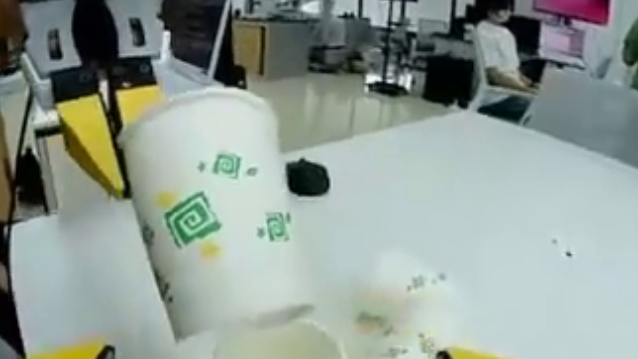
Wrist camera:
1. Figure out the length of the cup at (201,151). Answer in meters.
about 0.080 m
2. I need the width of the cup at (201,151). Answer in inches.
about 2.1 in
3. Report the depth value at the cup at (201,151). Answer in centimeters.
about 14.1 cm
